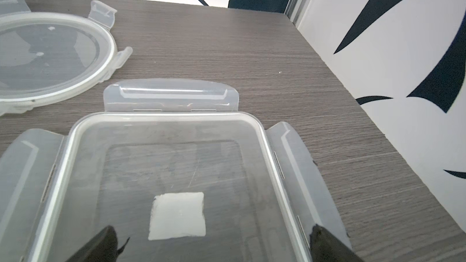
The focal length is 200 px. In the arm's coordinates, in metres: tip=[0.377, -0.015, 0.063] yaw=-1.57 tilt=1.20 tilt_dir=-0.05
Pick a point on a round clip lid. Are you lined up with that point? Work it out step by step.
Round clip lid: at (27, 59)
Going straight down, the gripper lands at: (214, 256)
Offset right in the picture ≈ -0.209 m
Offset up in the picture ≈ 0.159 m
Picture right, in the arm's axes = (cos(yaw), sin(yaw)) = (cos(-1.57), sin(-1.57)) = (0.001, -1.000)
Picture up, in the arm's axes = (-sin(yaw), cos(yaw)) = (1.000, 0.001)
Move = offset right * picture right + offset up * picture up = -0.209 * (0.001, -1.000) + 0.159 * (1.000, 0.001) = (0.159, 0.209) m
Target = tip + move = (0.377, -0.015) + (0.159, 0.209) = (0.536, 0.194) m
Distance to move = sqrt(0.159^2 + 0.209^2) = 0.263 m
Lined up (within 0.02 m)? 0.263 >= 0.02, so no
